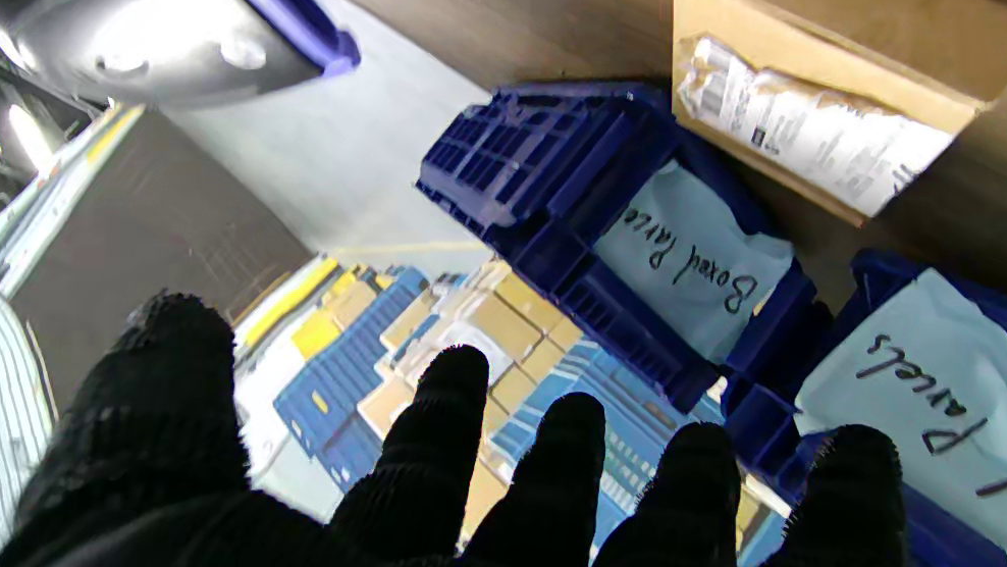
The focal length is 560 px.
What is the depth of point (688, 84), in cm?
24.7
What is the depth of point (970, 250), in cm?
25.9
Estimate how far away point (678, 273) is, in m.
0.374
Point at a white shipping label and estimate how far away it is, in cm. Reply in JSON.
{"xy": [857, 149], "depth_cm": 20.6}
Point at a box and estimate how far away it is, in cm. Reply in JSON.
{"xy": [816, 16], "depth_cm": 17.4}
